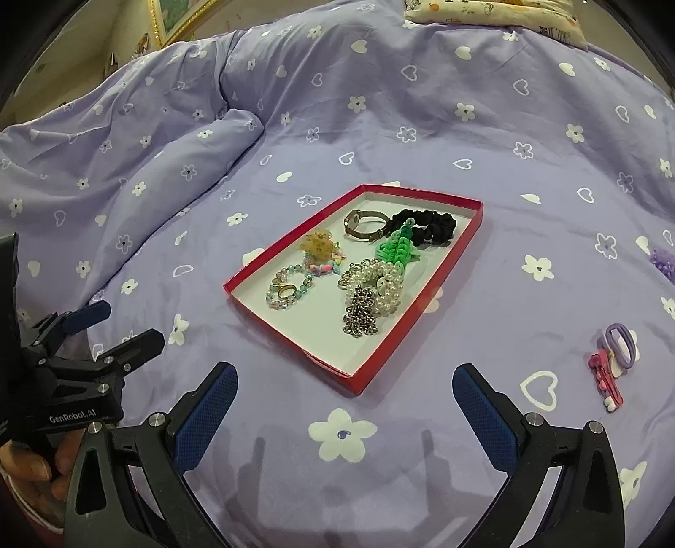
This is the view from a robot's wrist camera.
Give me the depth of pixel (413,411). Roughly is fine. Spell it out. Seven inches.
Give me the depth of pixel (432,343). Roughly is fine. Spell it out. Eight inches.
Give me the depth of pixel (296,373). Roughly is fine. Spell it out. Eight inches.
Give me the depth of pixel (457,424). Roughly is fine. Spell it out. Six inches.
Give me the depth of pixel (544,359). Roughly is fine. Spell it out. Six inches.
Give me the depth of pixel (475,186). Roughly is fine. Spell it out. Fourteen inches.
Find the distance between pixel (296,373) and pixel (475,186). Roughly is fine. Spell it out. Fifteen inches.
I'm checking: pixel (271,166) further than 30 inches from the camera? Nope.
